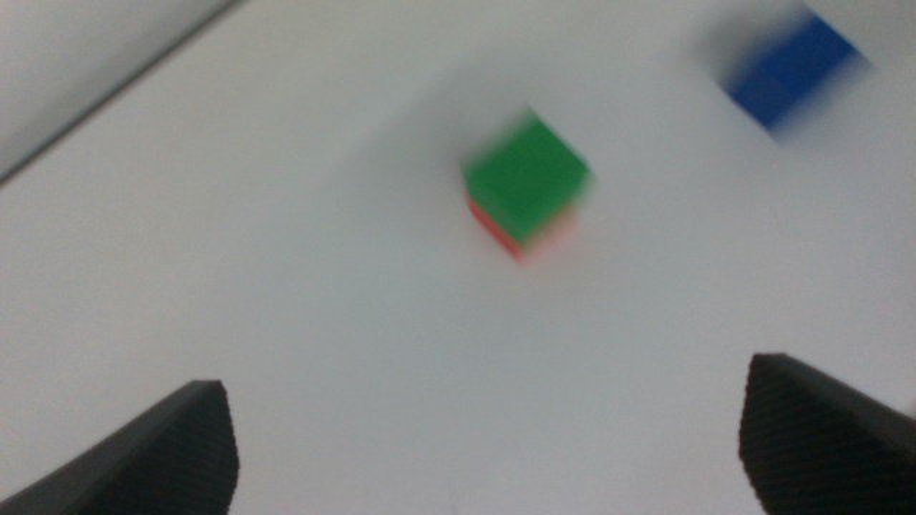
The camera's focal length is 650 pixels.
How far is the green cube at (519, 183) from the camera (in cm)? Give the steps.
Real size ≈ 6.0 cm
Endpoints: (487, 214), (564, 142)
Apparent size = √((564 − 487)² + (214 − 142)²) = 105 px
Distance = focal length × real size ÷ apparent size = 650 × 6.0 ÷ 105 = 37.1 cm
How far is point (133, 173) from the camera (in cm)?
47.5
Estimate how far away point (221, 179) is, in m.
0.47
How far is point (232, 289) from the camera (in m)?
0.44
